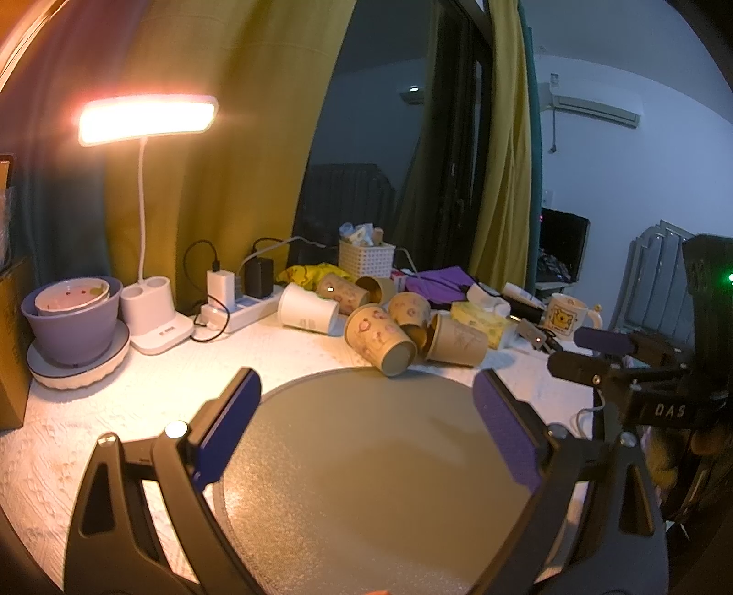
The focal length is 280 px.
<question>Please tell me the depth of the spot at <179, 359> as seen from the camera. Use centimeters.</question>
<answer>The depth is 30.7 cm.</answer>
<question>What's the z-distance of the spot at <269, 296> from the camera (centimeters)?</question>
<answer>49.7 cm from the camera.</answer>
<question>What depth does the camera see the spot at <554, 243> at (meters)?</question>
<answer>That's 1.575 m.</answer>
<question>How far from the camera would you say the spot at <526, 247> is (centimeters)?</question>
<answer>That's 114.1 cm.</answer>
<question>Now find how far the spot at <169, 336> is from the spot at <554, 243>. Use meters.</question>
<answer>Around 2.053 m, point to point.</answer>
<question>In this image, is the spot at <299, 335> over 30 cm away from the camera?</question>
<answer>Yes</answer>
